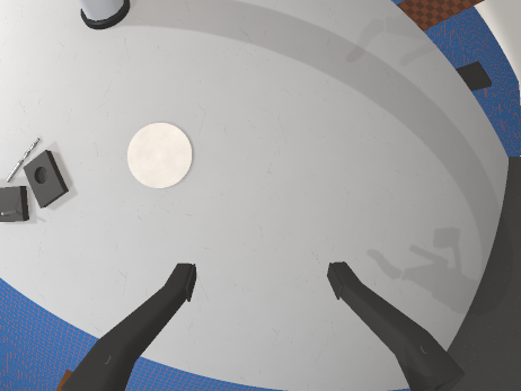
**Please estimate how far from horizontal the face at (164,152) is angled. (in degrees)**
0

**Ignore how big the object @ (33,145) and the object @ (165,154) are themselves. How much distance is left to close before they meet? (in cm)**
16

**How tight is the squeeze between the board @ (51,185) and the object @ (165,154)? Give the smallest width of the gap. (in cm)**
11

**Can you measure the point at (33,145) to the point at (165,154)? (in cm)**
23

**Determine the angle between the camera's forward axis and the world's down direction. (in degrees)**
17

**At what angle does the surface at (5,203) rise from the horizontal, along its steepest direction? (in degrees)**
0

